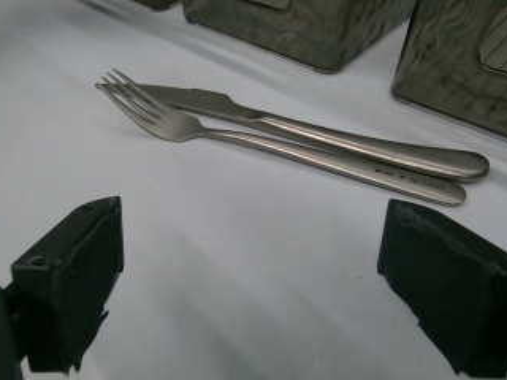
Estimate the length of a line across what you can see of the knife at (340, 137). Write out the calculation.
Physical size: about 18.6 cm
Edge pixels: (149, 93), (487, 172)
Size in the image = sqrt((487 - 149)^2 + (172 - 93)^2) = 347 px
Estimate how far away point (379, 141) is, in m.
0.169
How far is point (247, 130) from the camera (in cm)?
19.2
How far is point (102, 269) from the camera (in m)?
0.078
